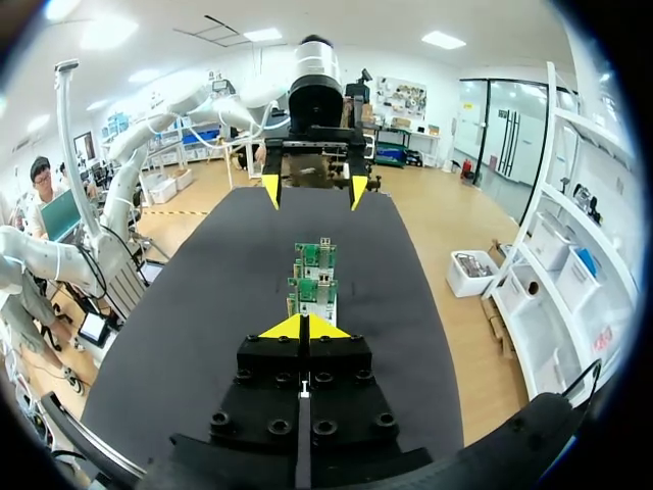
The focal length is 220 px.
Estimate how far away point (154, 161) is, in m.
3.938
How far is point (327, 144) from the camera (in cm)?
27.8
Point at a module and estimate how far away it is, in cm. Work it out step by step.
Pixel: (313, 286)
Edges: (287, 280), (336, 281)
Span in the image = sqrt((336 - 287)^2 + (281 - 280)^2) = 49 px
Physical span: about 6.5 cm
Distance from the camera = focal length * physical span / span in the image = 220 * 6.5 / 49 = 29.2 cm
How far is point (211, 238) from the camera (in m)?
0.604
